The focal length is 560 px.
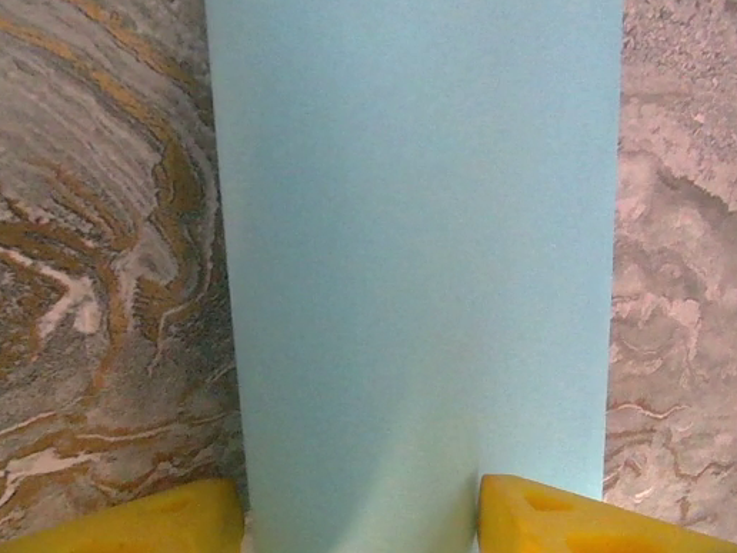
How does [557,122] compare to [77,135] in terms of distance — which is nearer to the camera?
[77,135]

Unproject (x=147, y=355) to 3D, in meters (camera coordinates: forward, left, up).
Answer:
(0.081, 0.033, -0.012)

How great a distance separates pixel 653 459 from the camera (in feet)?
0.483

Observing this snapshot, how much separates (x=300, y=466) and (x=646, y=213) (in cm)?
9.6

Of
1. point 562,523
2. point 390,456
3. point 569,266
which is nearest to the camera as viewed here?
point 562,523

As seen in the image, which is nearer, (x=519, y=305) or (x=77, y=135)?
(x=77, y=135)

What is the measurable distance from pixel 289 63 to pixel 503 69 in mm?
42

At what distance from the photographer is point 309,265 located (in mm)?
85

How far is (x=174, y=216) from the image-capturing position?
8.0cm

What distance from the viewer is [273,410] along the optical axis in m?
0.087

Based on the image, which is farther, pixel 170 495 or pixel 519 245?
pixel 519 245

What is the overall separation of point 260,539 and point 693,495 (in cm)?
12.9

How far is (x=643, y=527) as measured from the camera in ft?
0.232

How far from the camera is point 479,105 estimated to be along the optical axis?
10.0cm

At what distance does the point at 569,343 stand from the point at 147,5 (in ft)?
0.332

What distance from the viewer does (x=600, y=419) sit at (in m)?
0.134

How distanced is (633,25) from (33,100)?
113 millimetres

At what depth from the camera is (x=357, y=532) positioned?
94 mm

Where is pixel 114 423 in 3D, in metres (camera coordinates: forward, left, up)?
(0.080, 0.038, -0.022)

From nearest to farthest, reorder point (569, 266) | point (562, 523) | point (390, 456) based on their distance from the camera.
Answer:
point (562, 523), point (390, 456), point (569, 266)

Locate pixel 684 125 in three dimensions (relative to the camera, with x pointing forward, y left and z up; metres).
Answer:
(0.132, -0.073, 0.035)

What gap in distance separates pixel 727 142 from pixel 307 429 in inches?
4.90

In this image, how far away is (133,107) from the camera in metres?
0.076
